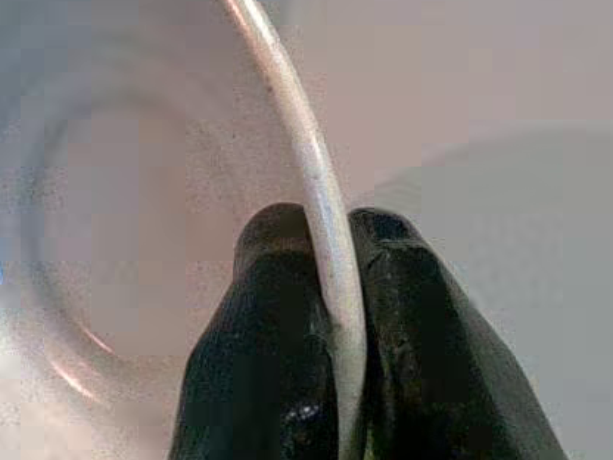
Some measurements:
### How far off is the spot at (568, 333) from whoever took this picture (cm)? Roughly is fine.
20 centimetres

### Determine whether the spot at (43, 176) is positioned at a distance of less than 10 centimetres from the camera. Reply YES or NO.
NO

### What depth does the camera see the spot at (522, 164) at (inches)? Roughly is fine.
10 inches

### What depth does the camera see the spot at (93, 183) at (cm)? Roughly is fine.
14 centimetres

